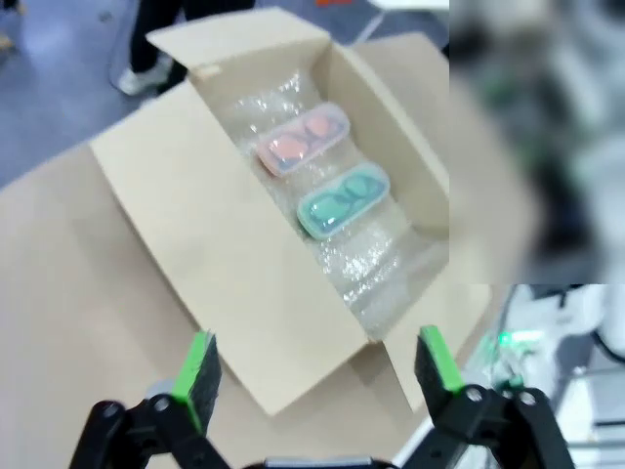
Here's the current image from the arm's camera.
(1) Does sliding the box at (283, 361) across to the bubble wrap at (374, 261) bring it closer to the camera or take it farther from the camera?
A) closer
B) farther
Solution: B
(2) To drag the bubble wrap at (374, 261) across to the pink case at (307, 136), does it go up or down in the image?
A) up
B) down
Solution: A
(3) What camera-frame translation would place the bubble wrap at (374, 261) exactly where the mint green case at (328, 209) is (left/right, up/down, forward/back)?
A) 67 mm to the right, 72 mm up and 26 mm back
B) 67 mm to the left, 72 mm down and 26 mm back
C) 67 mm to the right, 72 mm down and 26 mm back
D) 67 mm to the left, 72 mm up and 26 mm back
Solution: D
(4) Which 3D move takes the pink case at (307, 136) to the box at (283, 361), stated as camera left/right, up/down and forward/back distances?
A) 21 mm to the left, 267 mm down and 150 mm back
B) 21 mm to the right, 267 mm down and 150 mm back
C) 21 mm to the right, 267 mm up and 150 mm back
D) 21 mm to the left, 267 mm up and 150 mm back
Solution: A
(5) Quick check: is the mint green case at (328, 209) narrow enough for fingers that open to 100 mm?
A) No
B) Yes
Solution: B
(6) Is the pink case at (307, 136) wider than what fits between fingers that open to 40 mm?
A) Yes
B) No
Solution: A
